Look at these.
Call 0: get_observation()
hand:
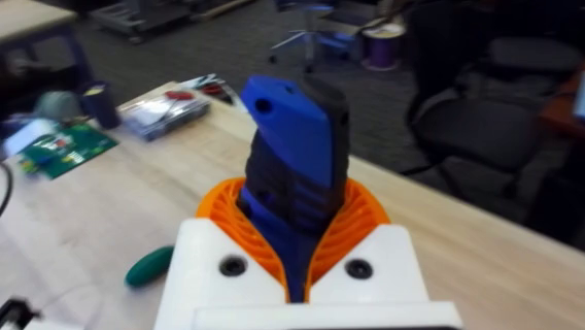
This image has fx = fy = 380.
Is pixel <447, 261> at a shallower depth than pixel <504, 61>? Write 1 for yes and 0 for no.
1
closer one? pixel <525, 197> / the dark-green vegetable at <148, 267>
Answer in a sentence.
Of pixel <525, 197> and the dark-green vegetable at <148, 267>, the lower depth value goes to the dark-green vegetable at <148, 267>.
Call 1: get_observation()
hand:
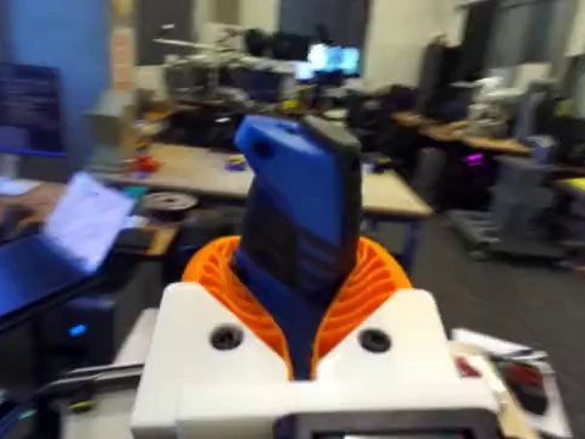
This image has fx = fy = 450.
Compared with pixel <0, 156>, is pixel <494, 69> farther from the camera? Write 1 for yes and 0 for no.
1
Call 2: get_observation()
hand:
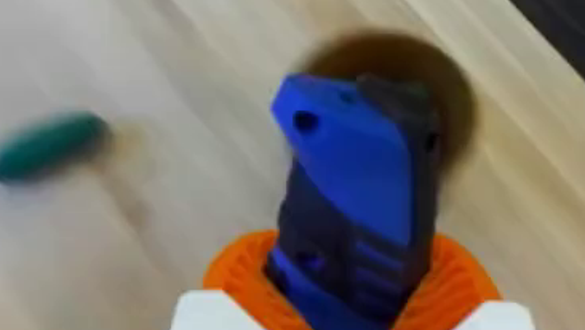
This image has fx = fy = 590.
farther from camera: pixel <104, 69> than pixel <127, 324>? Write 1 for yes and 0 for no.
1
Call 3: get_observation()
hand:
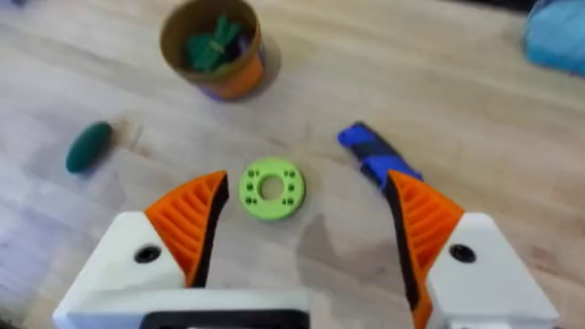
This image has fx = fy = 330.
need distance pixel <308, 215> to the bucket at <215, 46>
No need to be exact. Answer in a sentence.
The real-world distance between pixel <308, 215> and the bucket at <215, 46> is approximately 0.3 m.
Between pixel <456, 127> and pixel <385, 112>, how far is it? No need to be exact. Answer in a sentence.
The real-world distance between pixel <385, 112> and pixel <456, 127> is approximately 0.1 m.
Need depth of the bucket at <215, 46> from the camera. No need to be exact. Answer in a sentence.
Seen from the camera, the bucket at <215, 46> lies at a depth of 0.5 m.
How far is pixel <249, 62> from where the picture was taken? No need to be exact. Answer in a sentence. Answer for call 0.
Seen from the camera, pixel <249, 62> lies at a depth of 3.2 m.
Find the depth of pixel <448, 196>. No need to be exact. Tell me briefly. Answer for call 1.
Measured from the camera, pixel <448, 196> is 4.9 m away.
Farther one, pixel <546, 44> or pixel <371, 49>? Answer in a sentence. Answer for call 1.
Out of pixel <546, 44> and pixel <371, 49>, the one further from the camera is pixel <371, 49>.
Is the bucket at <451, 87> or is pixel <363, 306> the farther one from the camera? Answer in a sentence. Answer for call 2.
Out of the bucket at <451, 87> and pixel <363, 306>, the one further from the camera is the bucket at <451, 87>.
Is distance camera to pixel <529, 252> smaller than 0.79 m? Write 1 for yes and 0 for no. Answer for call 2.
1
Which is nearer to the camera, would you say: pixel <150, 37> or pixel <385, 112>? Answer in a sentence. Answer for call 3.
Looking at pixel <150, 37> and pixel <385, 112>, the camera sits closer to pixel <385, 112>.
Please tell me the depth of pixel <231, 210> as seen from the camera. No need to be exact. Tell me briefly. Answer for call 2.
The camera is separated from pixel <231, 210> by 0.5 m.
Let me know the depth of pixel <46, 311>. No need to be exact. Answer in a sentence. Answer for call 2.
The distance from the camera to pixel <46, 311> comes out to 0.4 m.
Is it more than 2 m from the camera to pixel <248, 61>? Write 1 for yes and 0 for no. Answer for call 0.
1
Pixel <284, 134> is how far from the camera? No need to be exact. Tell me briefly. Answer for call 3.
The camera is separated from pixel <284, 134> by 0.5 m.
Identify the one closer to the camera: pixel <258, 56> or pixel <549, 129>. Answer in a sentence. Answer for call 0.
Out of pixel <258, 56> and pixel <549, 129>, closest to the camera is pixel <549, 129>.
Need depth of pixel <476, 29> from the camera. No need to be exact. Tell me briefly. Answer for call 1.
Pixel <476, 29> sits 5.4 m from the camera.
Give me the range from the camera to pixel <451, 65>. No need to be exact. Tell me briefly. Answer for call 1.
Pixel <451, 65> lies at roughly 5.6 m from the camera.
